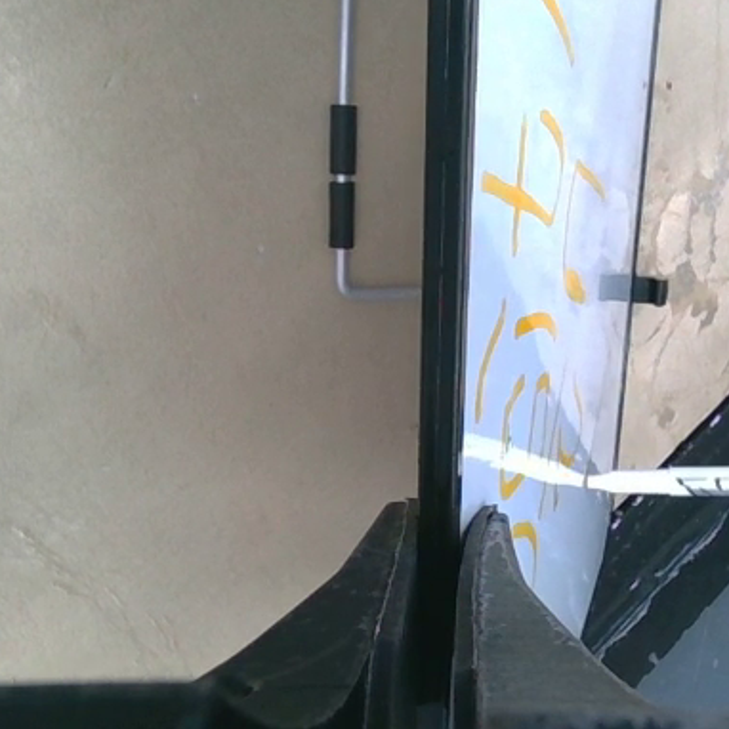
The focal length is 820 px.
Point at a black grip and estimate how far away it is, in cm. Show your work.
Pixel: (342, 191)
Edges: (341, 182), (341, 249)
Size in the image = 249 - 182 = 67 px
True size: about 2.6 cm
Depth = focal length * true size / size in the image = 820 * 2.6 / 67 = 31.8 cm
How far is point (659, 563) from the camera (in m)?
0.49
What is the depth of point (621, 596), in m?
0.48
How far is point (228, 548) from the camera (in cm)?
33.8
